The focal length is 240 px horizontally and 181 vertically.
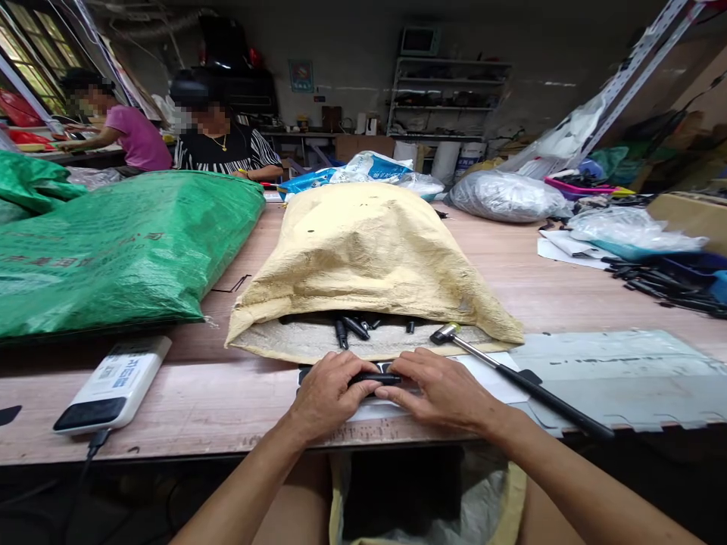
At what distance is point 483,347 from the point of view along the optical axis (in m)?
0.41

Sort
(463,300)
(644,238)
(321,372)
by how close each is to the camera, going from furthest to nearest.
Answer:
(644,238) → (463,300) → (321,372)

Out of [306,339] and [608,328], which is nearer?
[306,339]

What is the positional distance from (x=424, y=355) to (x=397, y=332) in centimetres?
9.2

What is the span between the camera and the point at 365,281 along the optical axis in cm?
43.6

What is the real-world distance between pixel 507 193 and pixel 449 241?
61.6cm

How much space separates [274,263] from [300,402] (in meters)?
0.24

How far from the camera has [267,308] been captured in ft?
1.17

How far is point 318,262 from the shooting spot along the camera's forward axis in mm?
406

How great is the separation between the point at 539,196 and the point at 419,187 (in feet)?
1.39

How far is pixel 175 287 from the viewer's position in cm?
32.2

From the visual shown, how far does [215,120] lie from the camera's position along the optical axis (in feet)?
3.59

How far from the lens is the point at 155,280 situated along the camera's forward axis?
32.2 centimetres

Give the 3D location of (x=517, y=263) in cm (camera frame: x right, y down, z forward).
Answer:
(43.0, -3.2, 68.5)

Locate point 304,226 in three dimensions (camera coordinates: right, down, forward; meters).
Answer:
(-0.107, -0.111, 0.421)

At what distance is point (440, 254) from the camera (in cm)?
46.5

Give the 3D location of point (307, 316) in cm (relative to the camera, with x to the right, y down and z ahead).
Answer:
(-10.4, 10.8, 43.1)

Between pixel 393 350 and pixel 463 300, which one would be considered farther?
pixel 463 300

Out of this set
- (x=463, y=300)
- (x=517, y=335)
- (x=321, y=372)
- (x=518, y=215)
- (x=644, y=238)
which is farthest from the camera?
(x=518, y=215)

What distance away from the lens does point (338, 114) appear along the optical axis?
3.36 metres

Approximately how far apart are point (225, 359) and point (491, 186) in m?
1.04

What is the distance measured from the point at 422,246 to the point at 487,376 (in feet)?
1.00

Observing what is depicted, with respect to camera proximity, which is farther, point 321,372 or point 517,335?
point 517,335
